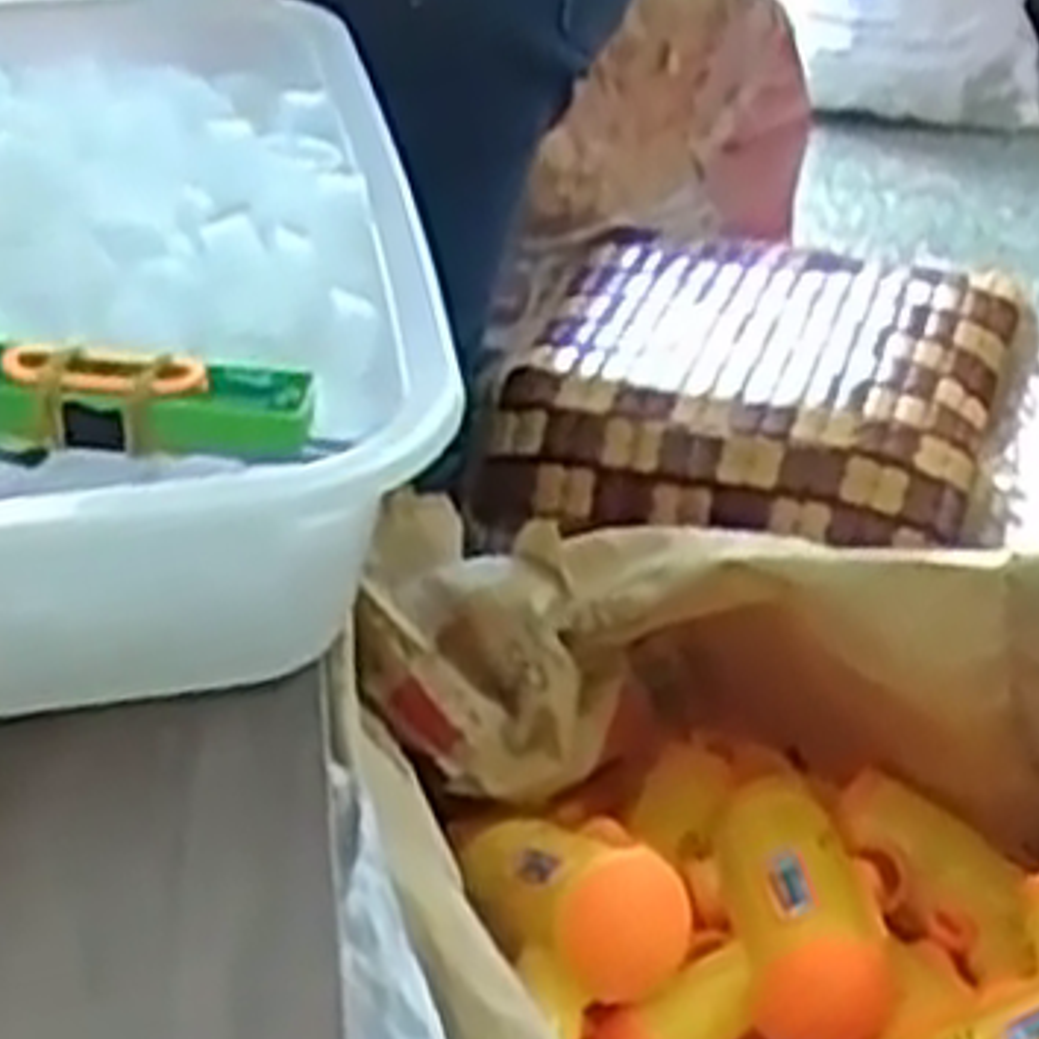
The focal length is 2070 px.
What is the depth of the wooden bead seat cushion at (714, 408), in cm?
127.1
